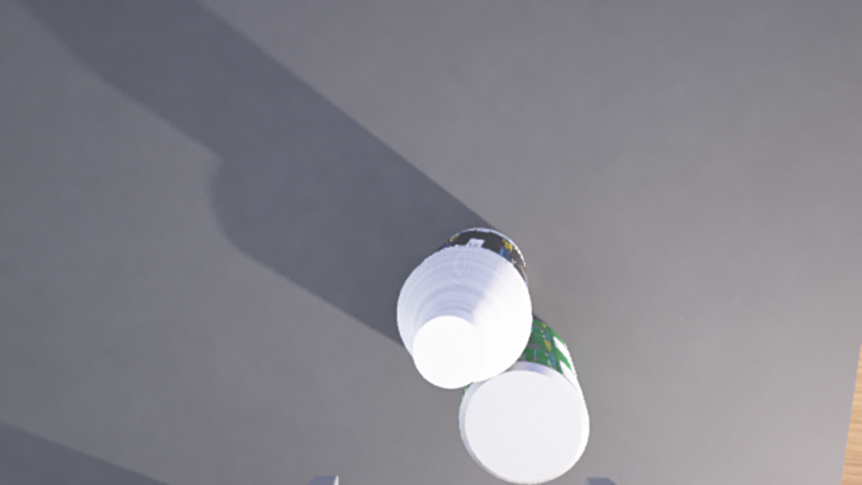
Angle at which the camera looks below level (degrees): 79
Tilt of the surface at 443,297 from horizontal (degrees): 60
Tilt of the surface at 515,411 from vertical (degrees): 90
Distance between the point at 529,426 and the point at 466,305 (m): 0.107
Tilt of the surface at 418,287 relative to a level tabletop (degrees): 60
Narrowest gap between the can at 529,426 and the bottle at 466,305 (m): 0.004
